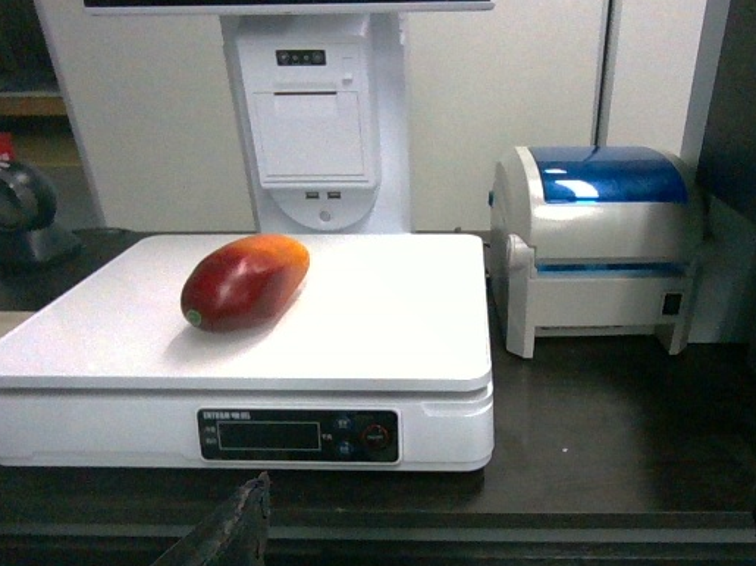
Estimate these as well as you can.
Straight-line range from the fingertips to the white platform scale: 11.0 inches.
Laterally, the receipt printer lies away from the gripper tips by 4.2 inches right.
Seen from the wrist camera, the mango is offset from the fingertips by 6.0 inches left.
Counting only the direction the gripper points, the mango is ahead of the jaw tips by 11.3 inches.
